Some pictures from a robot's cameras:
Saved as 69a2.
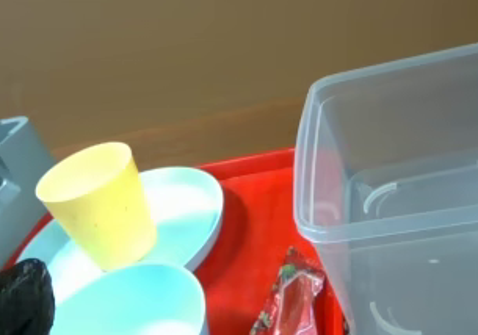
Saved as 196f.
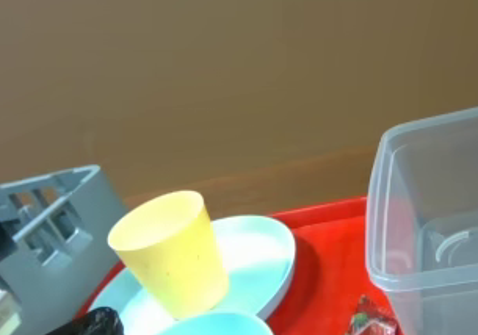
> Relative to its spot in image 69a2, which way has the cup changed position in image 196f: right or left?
right
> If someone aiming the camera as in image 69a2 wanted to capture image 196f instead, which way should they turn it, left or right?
left
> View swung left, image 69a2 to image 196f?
yes
